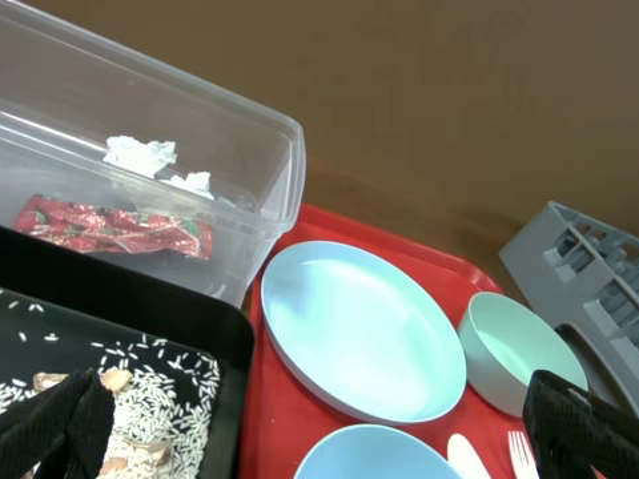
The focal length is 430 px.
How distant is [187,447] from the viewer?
0.770 ft

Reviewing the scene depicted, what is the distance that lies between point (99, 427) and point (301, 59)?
51.8 cm

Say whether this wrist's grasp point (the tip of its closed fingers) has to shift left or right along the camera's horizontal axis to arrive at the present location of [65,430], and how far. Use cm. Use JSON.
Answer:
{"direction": "left", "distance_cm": 4.6}

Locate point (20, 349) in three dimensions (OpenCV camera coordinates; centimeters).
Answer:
(-16.7, 6.1, 23.8)

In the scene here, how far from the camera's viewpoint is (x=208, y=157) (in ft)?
1.34

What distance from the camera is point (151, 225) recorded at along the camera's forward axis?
0.25 m

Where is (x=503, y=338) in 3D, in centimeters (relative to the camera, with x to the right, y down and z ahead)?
(18.6, 10.0, 43.4)

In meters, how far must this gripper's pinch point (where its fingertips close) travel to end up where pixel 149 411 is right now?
0.18

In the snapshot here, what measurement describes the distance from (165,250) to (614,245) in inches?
25.09

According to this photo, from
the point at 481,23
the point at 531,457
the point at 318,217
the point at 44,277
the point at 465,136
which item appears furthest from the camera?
the point at 465,136

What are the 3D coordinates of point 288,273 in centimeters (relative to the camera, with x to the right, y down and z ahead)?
(-2.8, 3.0, 38.0)

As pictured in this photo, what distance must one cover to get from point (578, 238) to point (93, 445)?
56.6 centimetres

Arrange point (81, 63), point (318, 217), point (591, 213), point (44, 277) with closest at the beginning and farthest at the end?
point (44, 277) < point (81, 63) < point (318, 217) < point (591, 213)

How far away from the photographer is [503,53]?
0.54 m

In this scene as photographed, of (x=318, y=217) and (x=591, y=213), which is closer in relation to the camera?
(x=318, y=217)

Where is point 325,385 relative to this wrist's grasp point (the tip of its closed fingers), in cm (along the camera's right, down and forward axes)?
(0.5, 6.9, 21.0)

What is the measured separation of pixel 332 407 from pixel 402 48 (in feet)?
1.43

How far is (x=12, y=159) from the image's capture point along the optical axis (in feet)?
0.74

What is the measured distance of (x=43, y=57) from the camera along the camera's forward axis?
35.8 centimetres

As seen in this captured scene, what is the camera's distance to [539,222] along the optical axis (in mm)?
583

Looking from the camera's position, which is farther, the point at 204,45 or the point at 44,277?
the point at 204,45

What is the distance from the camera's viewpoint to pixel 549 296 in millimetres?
527

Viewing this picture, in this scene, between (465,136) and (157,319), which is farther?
(465,136)

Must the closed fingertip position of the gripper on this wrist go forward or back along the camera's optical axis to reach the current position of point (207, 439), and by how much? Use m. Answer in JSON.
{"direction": "forward", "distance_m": 0.148}

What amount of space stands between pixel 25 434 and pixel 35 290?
0.23m

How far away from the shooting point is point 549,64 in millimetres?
553

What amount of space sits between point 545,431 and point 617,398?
0.44m
